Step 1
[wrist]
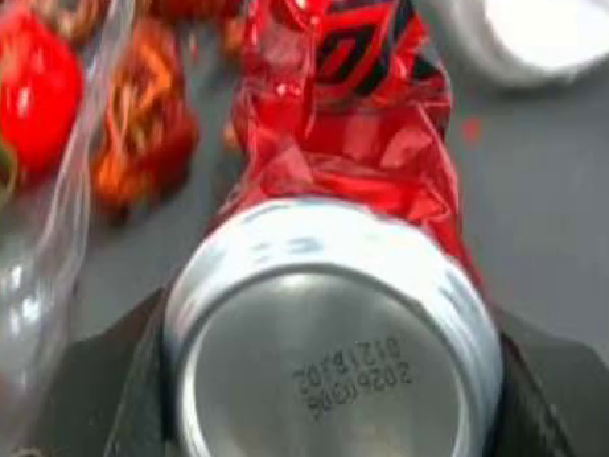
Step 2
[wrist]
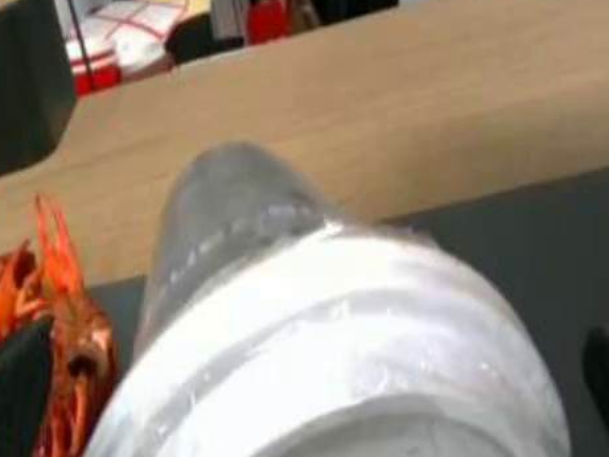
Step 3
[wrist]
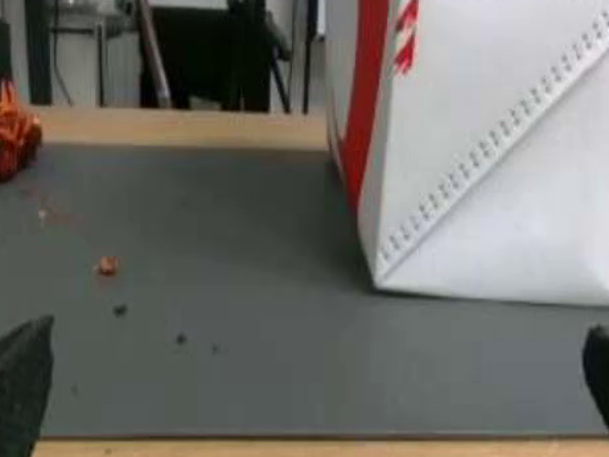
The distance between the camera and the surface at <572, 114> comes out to 0.243 m.
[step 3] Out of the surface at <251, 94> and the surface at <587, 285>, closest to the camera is the surface at <587, 285>.
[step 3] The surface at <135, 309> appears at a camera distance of 0.229 m.
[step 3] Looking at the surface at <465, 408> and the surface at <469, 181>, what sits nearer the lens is the surface at <465, 408>.
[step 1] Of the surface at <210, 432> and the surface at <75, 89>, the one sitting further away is the surface at <75, 89>.
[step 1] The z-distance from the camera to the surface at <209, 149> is 0.228 m.
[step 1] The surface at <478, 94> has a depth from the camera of 0.240 m.
